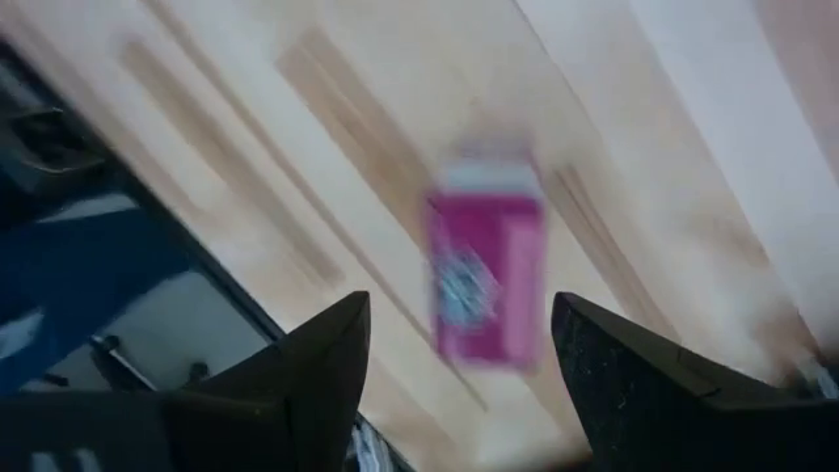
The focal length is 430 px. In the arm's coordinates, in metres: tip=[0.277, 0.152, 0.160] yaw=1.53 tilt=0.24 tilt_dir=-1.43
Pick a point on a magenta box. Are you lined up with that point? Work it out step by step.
Magenta box: at (485, 224)
Spot straight below the gripper: (484, 240)
Offset right in the picture ≈ 0.000 m
Offset up in the picture ≈ 0.006 m
Picture right, in the arm's axes = (cos(yaw), sin(yaw)) = (cos(1.53), sin(1.53)) = (0.041, 0.999)
Picture up, in the arm's axes = (-sin(yaw), cos(yaw)) = (-0.999, 0.041)
Move = offset right · picture right + offset up · picture up = 0.000 · (0.041, 0.999) + 0.006 · (-0.999, 0.041) = (-0.006, 0.000) m
Target = tip + move = (0.277, 0.152) + (-0.006, 0.000) = (0.271, 0.152) m
Length of the move = √((-0.006)² + 0.000²) = 0.006 m
Lined up (within 0.02 m)? 0.006 < 0.02, so yes
